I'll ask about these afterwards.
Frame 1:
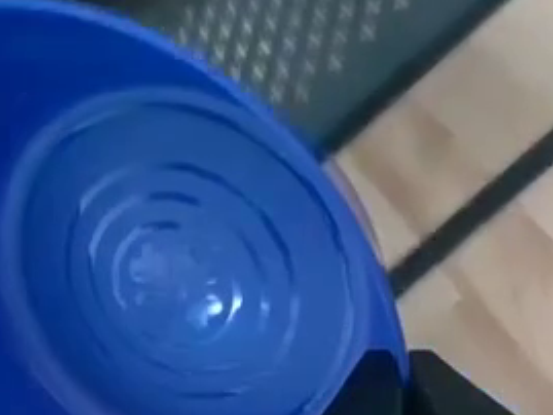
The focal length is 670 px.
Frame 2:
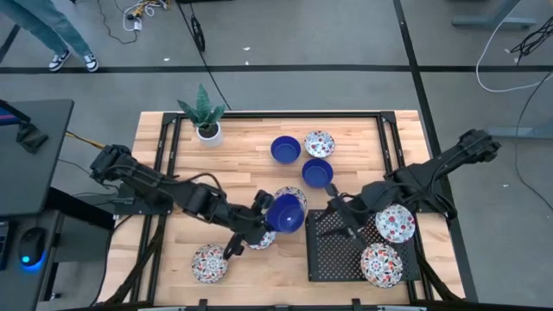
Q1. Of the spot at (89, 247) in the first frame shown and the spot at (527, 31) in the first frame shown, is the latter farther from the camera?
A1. yes

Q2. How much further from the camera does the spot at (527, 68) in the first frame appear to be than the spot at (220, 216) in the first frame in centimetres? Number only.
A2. 21.7

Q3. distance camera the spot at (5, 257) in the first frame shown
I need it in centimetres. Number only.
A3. 15.8

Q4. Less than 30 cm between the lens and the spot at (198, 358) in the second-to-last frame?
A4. yes

